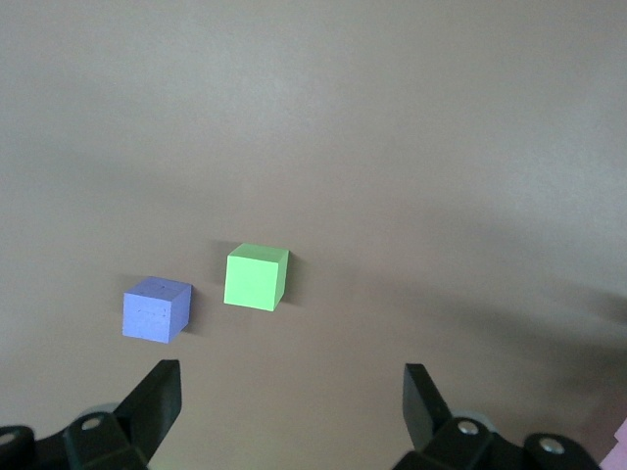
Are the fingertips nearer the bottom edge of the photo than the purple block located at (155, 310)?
Yes.
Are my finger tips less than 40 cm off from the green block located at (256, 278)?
yes
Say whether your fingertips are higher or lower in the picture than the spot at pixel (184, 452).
The fingertips are higher in the picture.
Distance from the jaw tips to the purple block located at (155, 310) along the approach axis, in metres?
0.298 m ahead.
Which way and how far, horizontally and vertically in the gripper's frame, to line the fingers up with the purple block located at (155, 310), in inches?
It's 7.4 in to the left and 2.1 in down.
